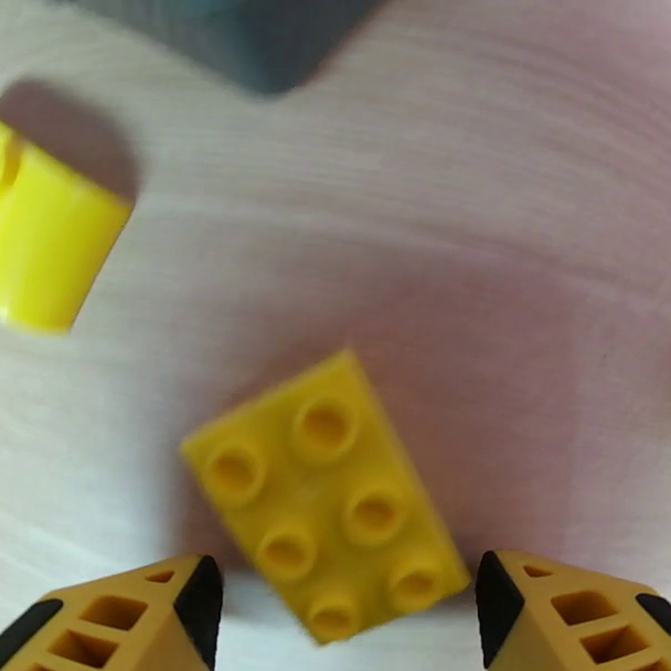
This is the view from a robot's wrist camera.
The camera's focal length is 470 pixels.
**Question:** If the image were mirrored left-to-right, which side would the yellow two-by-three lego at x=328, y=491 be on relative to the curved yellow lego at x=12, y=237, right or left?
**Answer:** left

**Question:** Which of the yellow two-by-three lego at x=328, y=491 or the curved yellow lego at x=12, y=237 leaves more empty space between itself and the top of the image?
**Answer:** the yellow two-by-three lego

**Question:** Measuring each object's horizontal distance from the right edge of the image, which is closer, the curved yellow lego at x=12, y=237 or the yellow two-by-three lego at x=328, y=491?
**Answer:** the yellow two-by-three lego

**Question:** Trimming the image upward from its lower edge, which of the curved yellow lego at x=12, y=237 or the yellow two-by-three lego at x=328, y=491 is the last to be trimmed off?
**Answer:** the curved yellow lego

